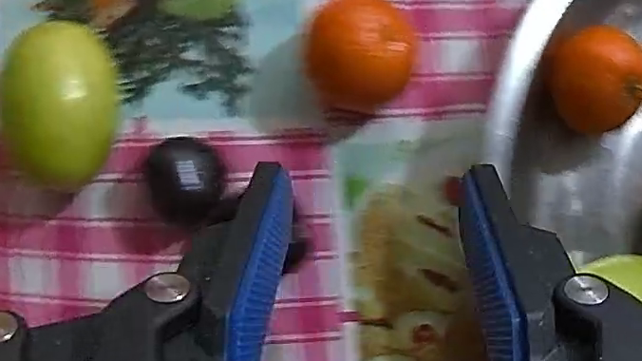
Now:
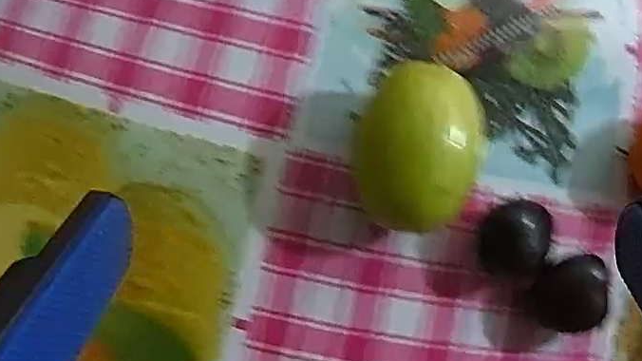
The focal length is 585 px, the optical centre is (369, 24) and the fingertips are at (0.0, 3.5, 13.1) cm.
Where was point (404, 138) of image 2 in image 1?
[21, 99]
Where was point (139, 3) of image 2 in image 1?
out of view
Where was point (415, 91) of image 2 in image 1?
[28, 52]
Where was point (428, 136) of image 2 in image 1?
[39, 93]
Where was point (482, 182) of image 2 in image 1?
[146, 129]
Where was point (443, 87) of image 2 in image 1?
[57, 43]
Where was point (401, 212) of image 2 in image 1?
[39, 174]
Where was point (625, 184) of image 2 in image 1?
[317, 101]
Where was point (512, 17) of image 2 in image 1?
out of view
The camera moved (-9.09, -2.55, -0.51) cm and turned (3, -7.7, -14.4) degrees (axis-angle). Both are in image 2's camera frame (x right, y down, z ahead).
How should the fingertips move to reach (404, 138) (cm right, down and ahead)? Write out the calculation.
Same point in image 1: (21, 99)
Lens distortion: too large to triangulate
Depth ~ 15.9 cm
Right of the camera = (x - centre x) * depth / focal length = (404 - 369) * 15.9 / 585 = 1.0 cm
Down from the camera = (y - centre y) * depth / focal length = (138 - 24) * 15.9 / 585 = 3.1 cm
Offset = (right, down, depth) - fingertips = (1.0, 3.1, 15.9) - (0.0, 3.5, 13.1) = (1.0, -0.4, 2.8) cm
Between the fingers? no
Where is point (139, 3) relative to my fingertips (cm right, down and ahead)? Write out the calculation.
Same point in image 1: out of view, so can't triangulate
Depth ~ 19.9 cm
Right of the camera ~ -8.3 cm
Down from the camera ~ -0.8 cm
Offset = (right, down, depth) - fingertips = (-8.3, -0.8, 19.9) - (0.0, 3.5, 13.1) = (-8.3, -4.3, 6.8) cm
Between the fingers? no
